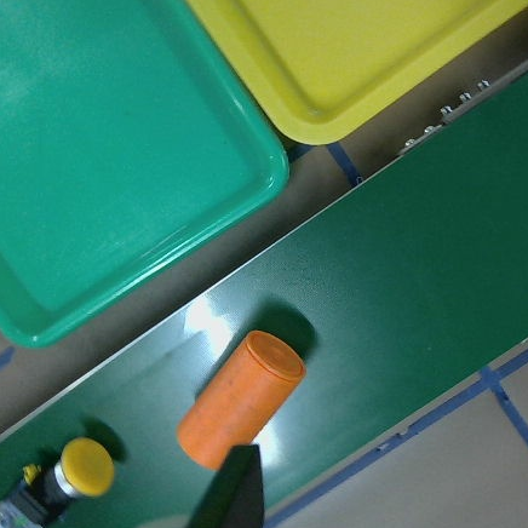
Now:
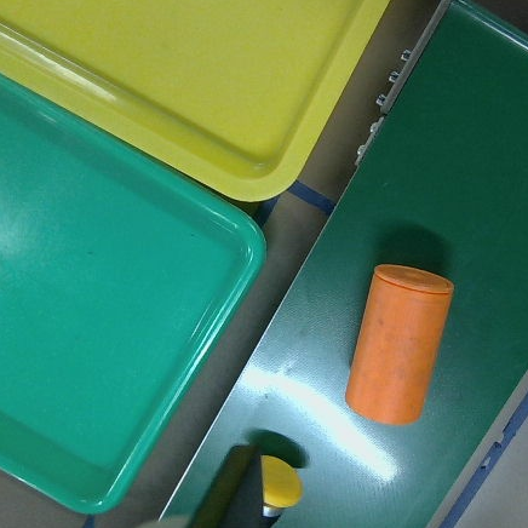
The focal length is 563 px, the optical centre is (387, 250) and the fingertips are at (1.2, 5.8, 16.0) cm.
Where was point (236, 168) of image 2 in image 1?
[292, 105]
